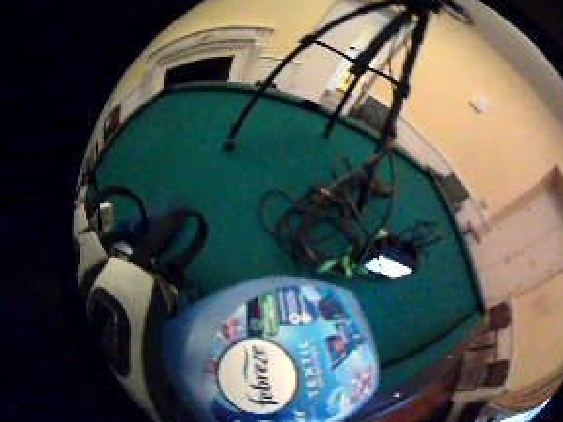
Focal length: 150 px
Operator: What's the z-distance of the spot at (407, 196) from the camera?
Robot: 56 cm or so.
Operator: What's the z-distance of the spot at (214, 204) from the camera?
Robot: 35 cm or so.
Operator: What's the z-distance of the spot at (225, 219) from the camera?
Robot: 34 cm or so.
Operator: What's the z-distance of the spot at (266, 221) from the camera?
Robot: 34 cm or so.
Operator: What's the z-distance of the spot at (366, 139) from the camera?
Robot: 78 cm or so.
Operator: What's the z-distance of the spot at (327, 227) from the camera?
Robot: 38 cm or so.
